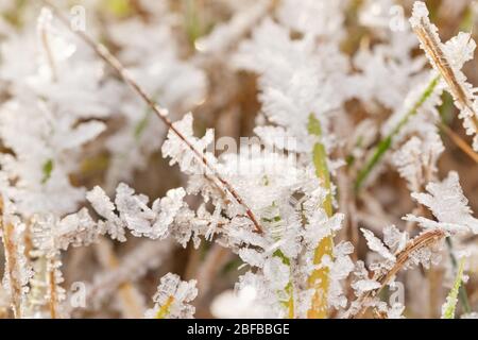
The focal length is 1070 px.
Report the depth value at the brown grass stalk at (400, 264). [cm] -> 26.3 centimetres from the camera.
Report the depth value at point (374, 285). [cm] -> 26.0 centimetres from the camera.
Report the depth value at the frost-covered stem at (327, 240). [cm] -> 27.0 centimetres from the camera.
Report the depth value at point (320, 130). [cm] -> 30.7 centimetres from the camera.
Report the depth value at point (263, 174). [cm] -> 28.2 centimetres from the camera.
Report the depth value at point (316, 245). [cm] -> 26.8 centimetres from the camera.
